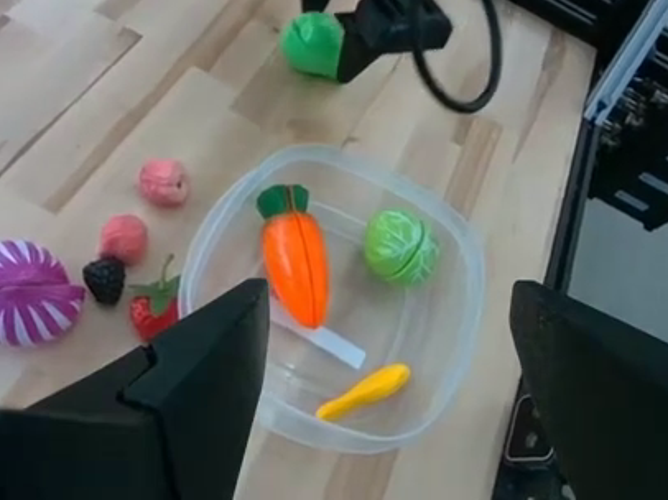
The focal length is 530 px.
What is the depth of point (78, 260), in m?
0.322
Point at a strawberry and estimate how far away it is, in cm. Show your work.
Position in the image: (153, 305)
Edges: (136, 297), (175, 299)
Apparent span = √((175 − 136)² + (299 − 297)²) = 39 px
True span ≈ 2.1 cm
Distance = focal length × true span / apparent span = 530 × 2.1 / 39 = 28.5 cm
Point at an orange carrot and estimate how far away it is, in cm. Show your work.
Position in the image: (293, 236)
Edges: (286, 186), (303, 325)
Apparent span = √((303 − 286)² + (325 − 186)²) = 140 px
True span ≈ 8.6 cm
Distance = focal length × true span / apparent span = 530 × 8.6 / 140 = 32.6 cm
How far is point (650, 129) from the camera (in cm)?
60.9
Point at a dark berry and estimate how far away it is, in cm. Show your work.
Position in the image: (102, 272)
Edges: (103, 257), (103, 303)
Apparent span = 303 − 257 = 46 px
True span ≈ 2.6 cm
Distance = focal length × true span / apparent span = 530 × 2.6 / 46 = 30.0 cm
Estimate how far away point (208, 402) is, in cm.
7.1
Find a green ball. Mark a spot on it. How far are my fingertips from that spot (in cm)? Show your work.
Where the fingertips would meet: pixel (392, 301), depth ≈ 11.0 cm
Green ball: pixel (398, 237), depth ≈ 33.9 cm
Forward = object depth − fingertip depth = 33.9 − 11.0 = 22.9 cm
Right of the fingertips ≈ 2.5 cm
Down from the fingertips ≈ -0.1 cm
Straight-line distance = √(forward² + right² + down²) = √(22.9² + 2.5² + (-0.1)²) = 23.0 cm
